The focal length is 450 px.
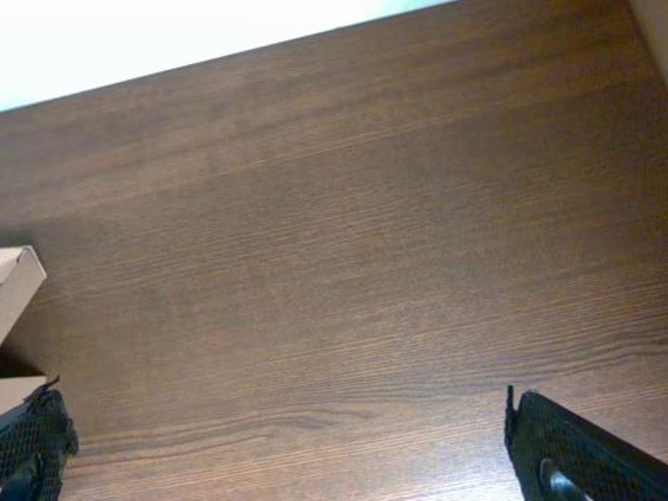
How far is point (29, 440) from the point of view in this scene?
76 mm

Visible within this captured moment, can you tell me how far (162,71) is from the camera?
517mm

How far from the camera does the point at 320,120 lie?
502 mm

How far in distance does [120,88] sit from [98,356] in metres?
0.31

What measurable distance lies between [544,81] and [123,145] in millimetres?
475

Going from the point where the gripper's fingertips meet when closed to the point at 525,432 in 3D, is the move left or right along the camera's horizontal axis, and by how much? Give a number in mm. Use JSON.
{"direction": "right", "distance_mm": 47}

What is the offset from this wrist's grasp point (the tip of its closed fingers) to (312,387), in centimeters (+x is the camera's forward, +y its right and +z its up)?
(34.3, -1.3, -9.8)

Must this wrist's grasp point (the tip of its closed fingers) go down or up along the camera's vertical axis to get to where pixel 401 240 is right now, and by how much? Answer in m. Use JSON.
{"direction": "up", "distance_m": 0.045}

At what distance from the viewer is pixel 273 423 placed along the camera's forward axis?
0.43 meters

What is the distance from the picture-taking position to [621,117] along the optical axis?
0.50 metres

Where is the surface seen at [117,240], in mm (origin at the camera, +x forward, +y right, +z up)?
(470, -235, 11)

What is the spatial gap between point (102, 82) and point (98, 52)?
0.05 meters

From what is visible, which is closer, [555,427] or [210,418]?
[555,427]

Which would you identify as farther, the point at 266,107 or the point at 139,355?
the point at 266,107

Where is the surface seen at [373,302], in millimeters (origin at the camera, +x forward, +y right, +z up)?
(456, 38, -52)

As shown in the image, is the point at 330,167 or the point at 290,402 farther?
the point at 330,167

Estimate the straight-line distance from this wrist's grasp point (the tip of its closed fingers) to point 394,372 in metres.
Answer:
0.36

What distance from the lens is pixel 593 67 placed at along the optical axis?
1.695 feet

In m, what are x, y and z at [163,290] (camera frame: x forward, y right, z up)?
(0.458, -0.178, -0.042)

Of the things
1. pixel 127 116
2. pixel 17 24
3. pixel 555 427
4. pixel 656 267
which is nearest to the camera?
pixel 555 427

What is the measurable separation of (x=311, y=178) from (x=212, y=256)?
0.440 feet

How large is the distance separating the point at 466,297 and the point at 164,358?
30.8 centimetres

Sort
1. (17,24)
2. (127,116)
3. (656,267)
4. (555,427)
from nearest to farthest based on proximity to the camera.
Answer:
(555,427)
(17,24)
(656,267)
(127,116)

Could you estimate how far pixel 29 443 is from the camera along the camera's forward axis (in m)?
0.08

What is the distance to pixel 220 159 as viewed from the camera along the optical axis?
491mm

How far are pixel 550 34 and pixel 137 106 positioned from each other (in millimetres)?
478

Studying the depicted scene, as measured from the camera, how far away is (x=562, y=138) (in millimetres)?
497
